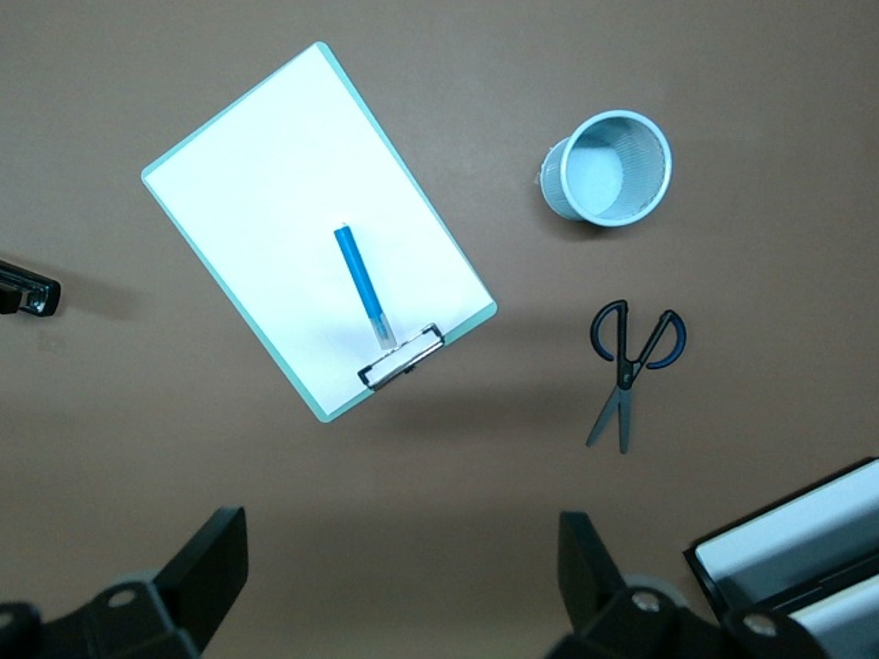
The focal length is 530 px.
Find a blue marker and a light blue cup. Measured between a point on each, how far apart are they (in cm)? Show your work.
Blue marker: at (344, 234), depth ≈ 51.4 cm
Light blue cup: at (606, 175), depth ≈ 51.2 cm
Difference across the image ≈ 26.0 cm
Depth difference = 51.4 - 51.2 = 0.2 cm
Distance = sqrt(difference across the image^2 + depth difference^2) = sqrt(26.0^2 + 0.2^2) = 26.0 cm
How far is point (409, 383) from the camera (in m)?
0.557
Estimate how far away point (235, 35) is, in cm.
49.7
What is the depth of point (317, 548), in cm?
58.9
